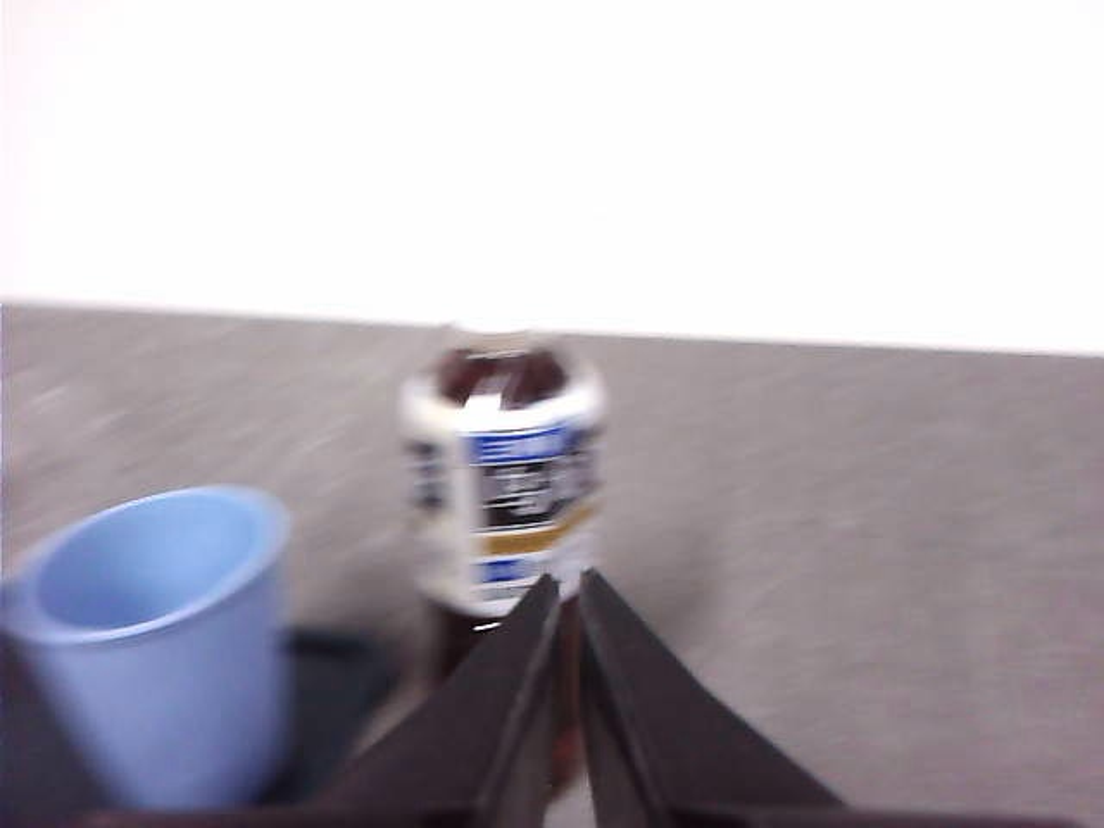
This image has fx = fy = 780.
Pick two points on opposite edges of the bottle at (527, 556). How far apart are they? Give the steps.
True span ≈ 5.6 cm
Endpoints: (425, 549), (590, 561)
Span in pixels = √((590 − 425)² + (561 − 549)²) = 165 px
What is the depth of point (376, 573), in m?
0.43
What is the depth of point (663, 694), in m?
0.08
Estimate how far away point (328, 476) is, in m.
0.52
